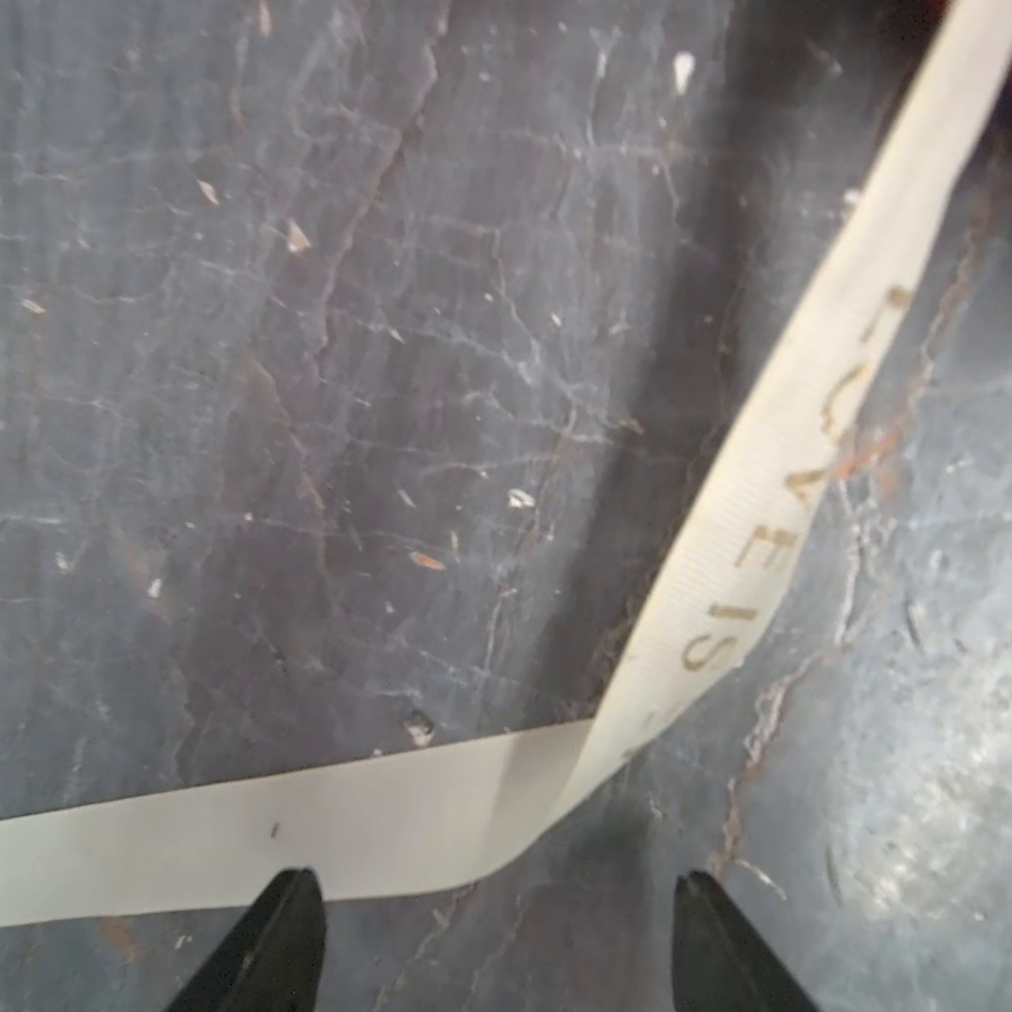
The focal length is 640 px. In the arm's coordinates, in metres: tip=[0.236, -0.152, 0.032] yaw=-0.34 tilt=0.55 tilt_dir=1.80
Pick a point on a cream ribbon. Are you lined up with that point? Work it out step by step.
Cream ribbon: pixel (410, 821)
Going straight down, the gripper lands at: (531, 838)
Gap right in the image ≈ -0.024 m
Gap up in the image ≈ 0.000 m
Image right, in the arm's axes = (cos(yaw), sin(yaw)) = (cos(-0.34), sin(-0.34)) = (0.943, -0.333)
Image up, in the arm's axes = (-sin(yaw), cos(yaw)) = (0.333, 0.943)
Move = gap right * image right + gap up * image up = -0.024 * (0.943, -0.333) + 0.000 * (0.333, 0.943) = (-0.023, 0.008) m
New position = tip + move = (0.236, -0.152) + (-0.023, 0.008) = (0.213, -0.144) m
Distance to move = sqrt((-0.023)^2 + 0.008^2) = 0.024 m
Lined up (within 0.02 m)? 0.024 >= 0.02, so no
